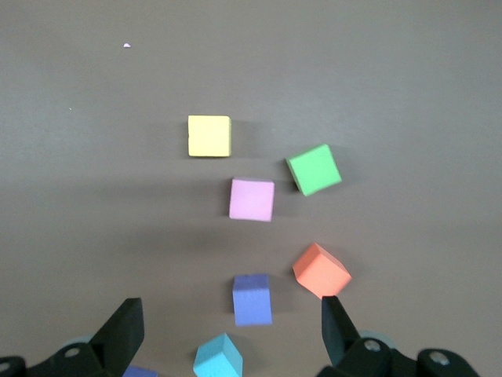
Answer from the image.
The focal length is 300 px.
1. In the frame, are the jaws right or left of the green block @ x=312, y=168? Format: JSON
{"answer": "left"}
2. Seen from the wrist camera, is moving the green block @ x=312, y=168 toward the yellow foam cube @ x=209, y=135 a move to the right or to the left? Format: JSON
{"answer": "left"}
3. Would moving right or moving left take the gripper toward the pink block @ x=252, y=196? Format: JSON
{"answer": "right"}
4. down or up in the image to bring the gripper closer to the yellow foam cube @ x=209, y=135? Format: JSON
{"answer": "up"}
